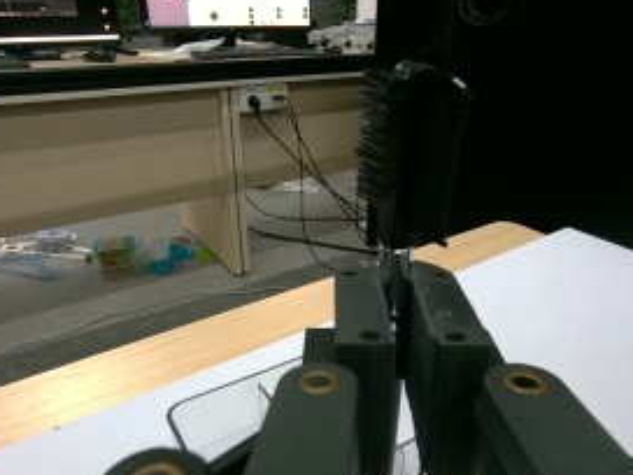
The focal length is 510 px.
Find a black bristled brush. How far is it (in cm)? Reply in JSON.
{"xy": [410, 152], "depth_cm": 9.8}
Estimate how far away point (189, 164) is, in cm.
165.9
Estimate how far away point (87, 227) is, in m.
2.301
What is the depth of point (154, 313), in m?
1.674
